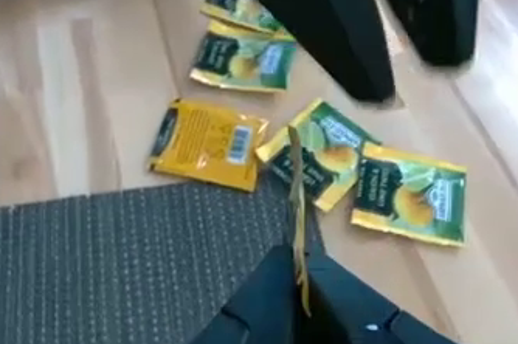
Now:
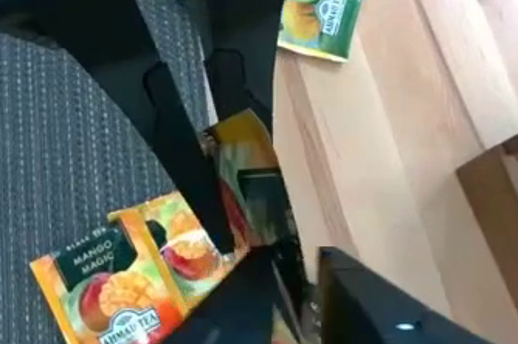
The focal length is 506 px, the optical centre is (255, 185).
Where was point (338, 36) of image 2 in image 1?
[451, 221]
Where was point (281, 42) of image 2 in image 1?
[399, 230]
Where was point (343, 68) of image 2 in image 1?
[461, 253]
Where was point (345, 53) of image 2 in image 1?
[460, 237]
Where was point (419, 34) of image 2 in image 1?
out of view
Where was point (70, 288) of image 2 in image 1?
out of view
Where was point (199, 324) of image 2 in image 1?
on the gripper
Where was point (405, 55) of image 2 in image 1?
[516, 236]
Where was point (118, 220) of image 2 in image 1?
out of view
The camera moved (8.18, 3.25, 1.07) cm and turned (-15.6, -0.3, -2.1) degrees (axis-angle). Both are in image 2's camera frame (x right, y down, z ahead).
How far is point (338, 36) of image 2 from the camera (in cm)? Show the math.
In image 1: (451, 221)
Lens distortion: small
Corrected for the turn = (451, 221) rotated by (15.6, 0.3, 2.1) degrees = (458, 89)
Parallax in x = 458 - 338 = 120 px
Pixels from centre = 458 - 255 = 203 px
Depth = (focal length × move right - pixels from centre × move ahead) / parallax = (506 × 8.18 - 203 × 1.07) / 120 = (4139.08 - 217.21) / 120 = 3921.87 / 120 = 32.7 cm
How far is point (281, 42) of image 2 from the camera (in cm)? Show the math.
In image 1: (399, 230)
Lens distortion: small
Corrected for the turn = (399, 230) rotated by (15.6, 0.3, 2.1) degrees = (404, 96)
Parallax in x = 404 - 281 = 123 px
Pixels from centre = 404 - 255 = 149 px
Depth = (focal length × move right - pixels from centre × move ahead) / parallax = (506 × 8.18 - 149 × 1.07) / 123 = (4139.08 - 159.43) / 123 = 3979.65 / 123 = 32.4 cm
